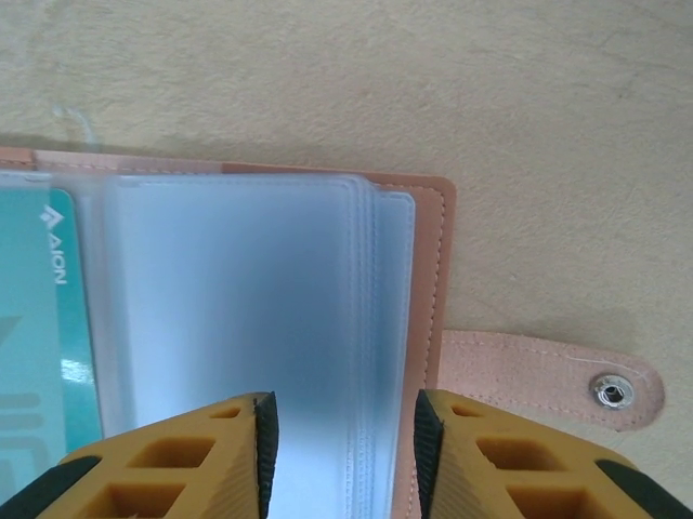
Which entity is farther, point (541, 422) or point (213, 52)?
point (541, 422)

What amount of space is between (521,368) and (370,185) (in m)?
0.070

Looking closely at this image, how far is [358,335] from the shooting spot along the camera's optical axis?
0.106 meters

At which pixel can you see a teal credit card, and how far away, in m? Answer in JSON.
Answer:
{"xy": [33, 324], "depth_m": 0.102}

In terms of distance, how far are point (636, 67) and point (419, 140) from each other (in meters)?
0.059

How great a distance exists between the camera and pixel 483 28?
0.344 feet

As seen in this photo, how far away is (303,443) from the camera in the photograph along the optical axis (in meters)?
0.110

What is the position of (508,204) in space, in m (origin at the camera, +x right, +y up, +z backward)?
(0.044, 0.014, -0.113)

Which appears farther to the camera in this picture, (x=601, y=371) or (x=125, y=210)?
(x=601, y=371)

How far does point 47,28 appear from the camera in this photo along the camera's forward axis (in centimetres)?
9.9

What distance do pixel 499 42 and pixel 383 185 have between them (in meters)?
0.046

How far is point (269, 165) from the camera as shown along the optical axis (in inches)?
4.22

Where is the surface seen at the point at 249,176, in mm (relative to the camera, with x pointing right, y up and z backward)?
(-22, 19, -99)

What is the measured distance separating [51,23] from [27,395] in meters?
0.090

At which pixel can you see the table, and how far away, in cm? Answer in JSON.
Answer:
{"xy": [325, 75], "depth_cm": 10.4}

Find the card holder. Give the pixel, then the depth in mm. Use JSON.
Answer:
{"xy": [433, 270], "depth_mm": 114}

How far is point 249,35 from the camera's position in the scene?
10.2 centimetres

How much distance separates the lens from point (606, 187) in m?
0.114

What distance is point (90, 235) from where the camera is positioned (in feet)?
0.327
